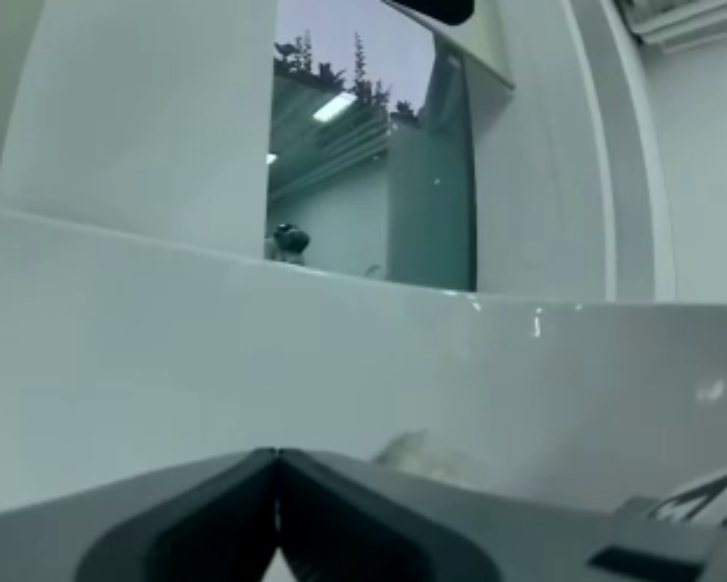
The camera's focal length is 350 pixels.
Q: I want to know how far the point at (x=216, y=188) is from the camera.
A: Approximately 10.1 inches.
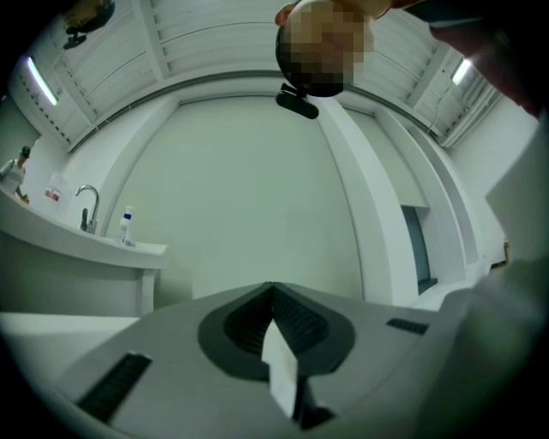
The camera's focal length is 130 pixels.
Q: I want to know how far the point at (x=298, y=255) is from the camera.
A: Approximately 21.7 inches.
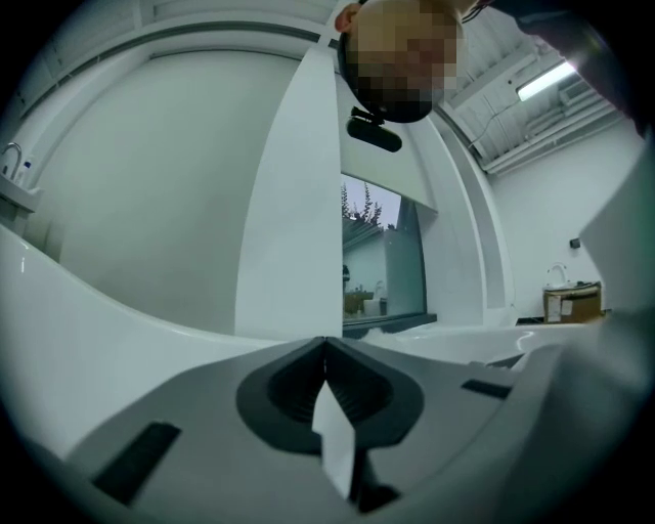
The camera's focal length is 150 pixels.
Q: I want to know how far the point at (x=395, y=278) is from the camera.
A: Approximately 37.1 inches.
